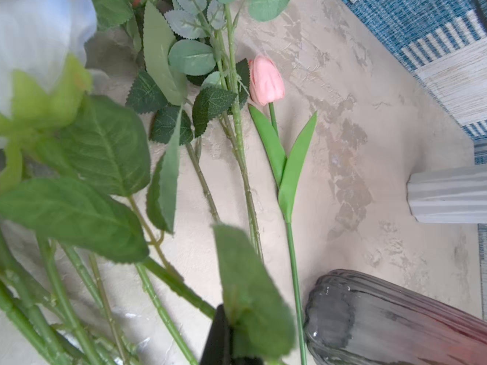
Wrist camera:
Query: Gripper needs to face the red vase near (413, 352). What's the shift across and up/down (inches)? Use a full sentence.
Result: In the wrist camera view, aligning the jaws with the red vase near (413, 352) takes a move of 5.3 inches right and 4.1 inches down.
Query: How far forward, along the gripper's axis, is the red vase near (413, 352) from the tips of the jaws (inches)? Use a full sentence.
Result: Measured along the approach axis, the fingertips are short of the red vase near (413, 352) by 1.9 inches.
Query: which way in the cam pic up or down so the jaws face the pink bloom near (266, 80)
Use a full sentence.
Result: To face the pink bloom near (266, 80) head-on, the arm should shift in its camera frame up.
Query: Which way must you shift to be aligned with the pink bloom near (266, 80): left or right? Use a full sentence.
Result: In the photo, the pink bloom near (266, 80) is found to the right of the gripper.
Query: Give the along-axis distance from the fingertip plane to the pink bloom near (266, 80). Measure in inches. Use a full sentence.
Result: The forward distance from the fingertips along the gripper's axis to the pink bloom near (266, 80) is 7.3 inches.
